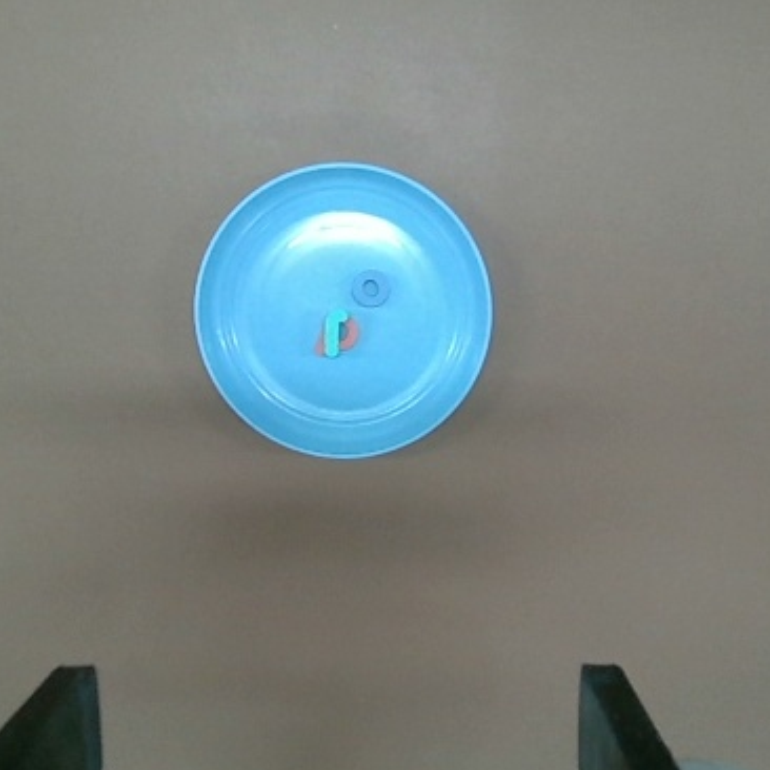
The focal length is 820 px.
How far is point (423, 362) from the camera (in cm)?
56.9
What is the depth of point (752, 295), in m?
0.581
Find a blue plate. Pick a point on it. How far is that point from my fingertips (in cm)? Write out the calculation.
Where the fingertips would meet: pixel (342, 683), depth ≈ 16.4 cm
Blue plate: pixel (341, 287), depth ≈ 56.0 cm
Forward = object depth - fingertip depth = 56.0 - 16.4 = 39.6 cm
Right of the fingertips ≈ -2.5 cm
Down from the fingertips ≈ -12.3 cm
Straight-line distance = √(forward² + right² + down²) = √(39.6² + (-2.5)² + (-12.3)²) = 41.5 cm
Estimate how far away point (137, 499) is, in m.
0.581
